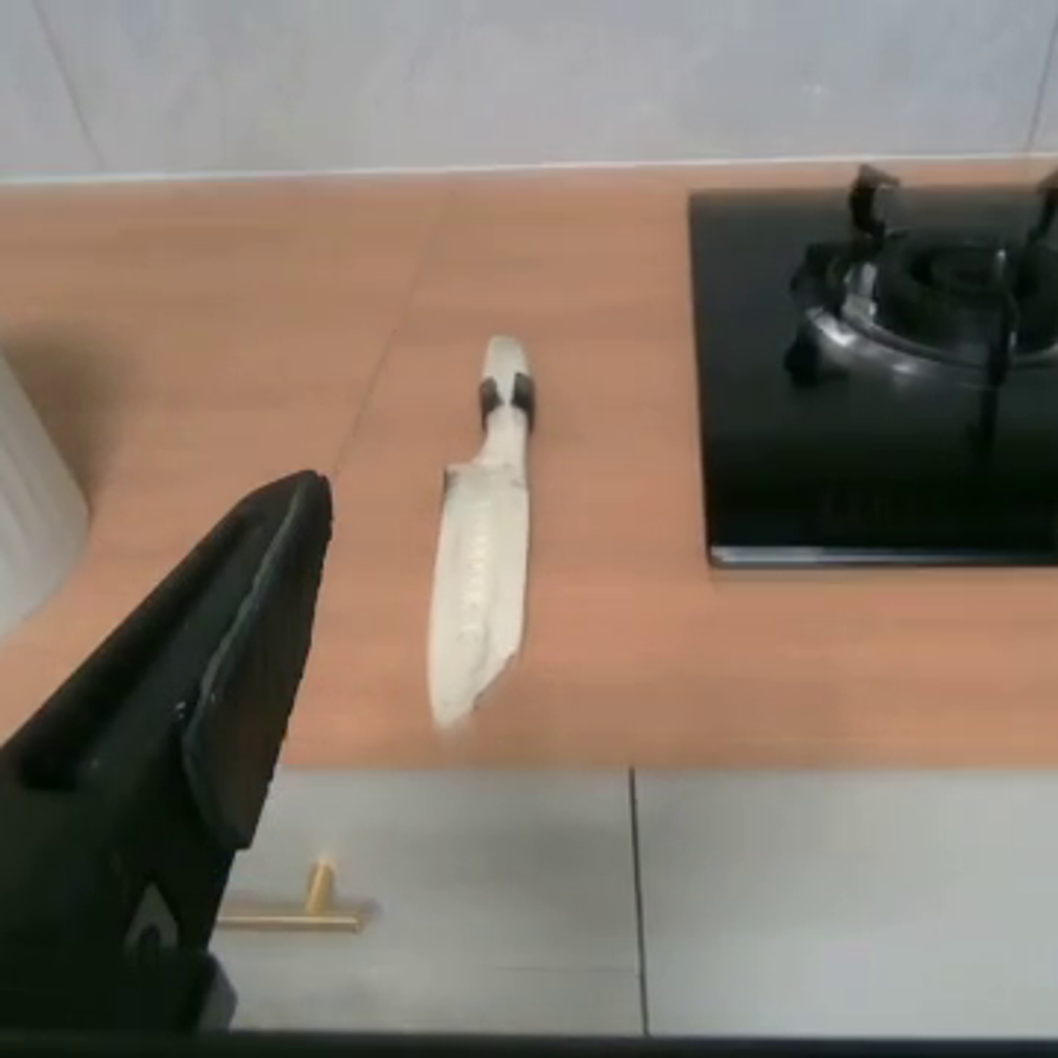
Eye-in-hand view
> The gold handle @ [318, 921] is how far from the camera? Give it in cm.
47cm.
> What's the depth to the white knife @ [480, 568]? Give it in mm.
403mm.
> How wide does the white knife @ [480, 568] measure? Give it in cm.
4cm.
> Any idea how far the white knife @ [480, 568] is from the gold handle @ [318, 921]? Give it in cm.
21cm.
